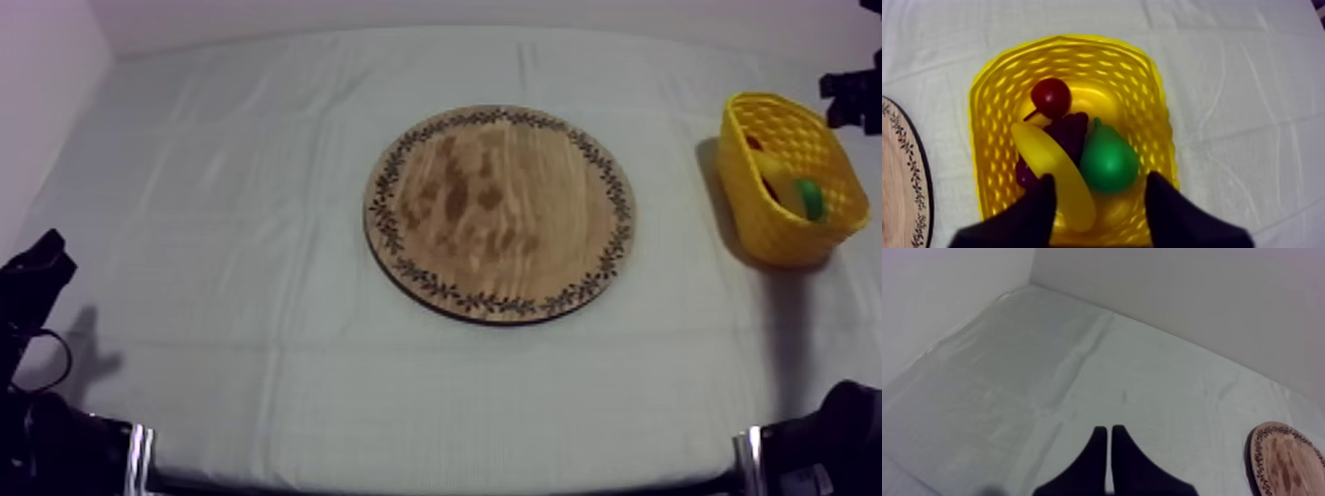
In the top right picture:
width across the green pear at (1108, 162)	6 cm
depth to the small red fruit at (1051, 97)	27 cm
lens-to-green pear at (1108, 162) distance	26 cm
